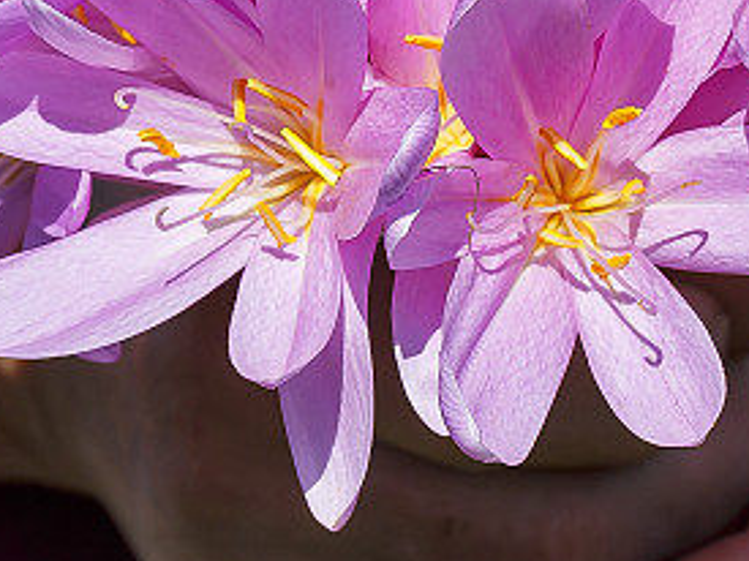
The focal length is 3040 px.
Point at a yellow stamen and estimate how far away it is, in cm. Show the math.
Position in the image: (276, 162)
Endpoints: (260, 80), (287, 246)
Span in pixels = √((287 - 260)² + (246 - 80)²) = 168 px
Physical span ≈ 2.0 cm
Distance = focal length × physical span / span in pixels = 3040 × 2.0 / 168 = 36.2 cm
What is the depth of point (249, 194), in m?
0.36
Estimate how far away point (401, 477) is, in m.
0.43
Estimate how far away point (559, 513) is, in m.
0.43
